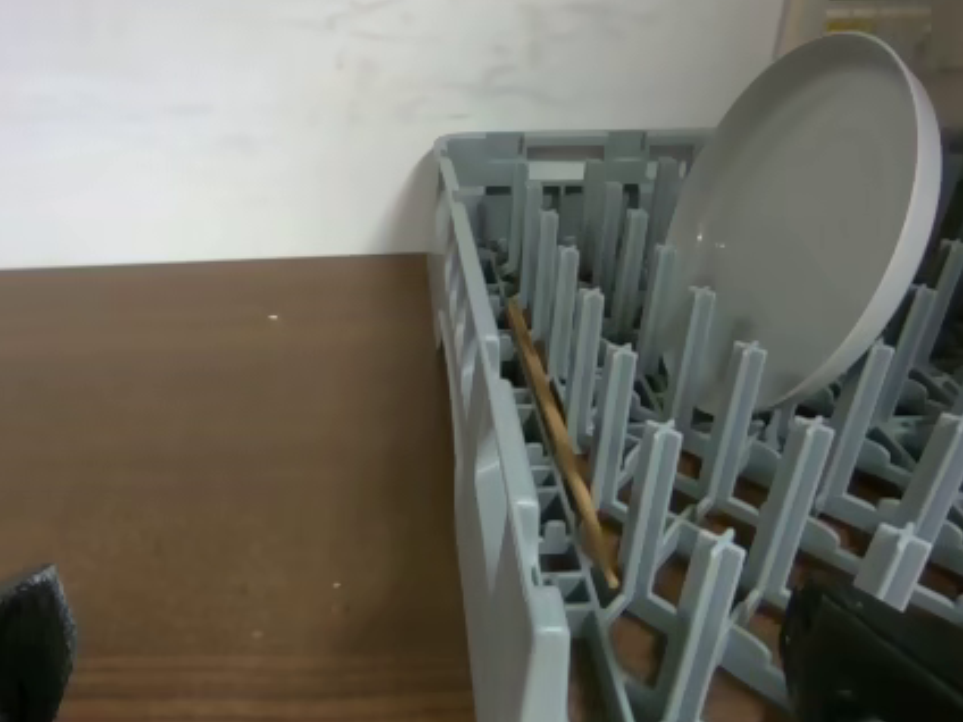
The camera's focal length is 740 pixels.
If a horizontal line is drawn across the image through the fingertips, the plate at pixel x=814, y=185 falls above it.
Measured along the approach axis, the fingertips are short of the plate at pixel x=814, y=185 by 0.281 m.
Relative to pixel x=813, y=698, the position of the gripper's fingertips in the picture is higher.
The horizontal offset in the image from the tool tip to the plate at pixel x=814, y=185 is 0.190 m right.
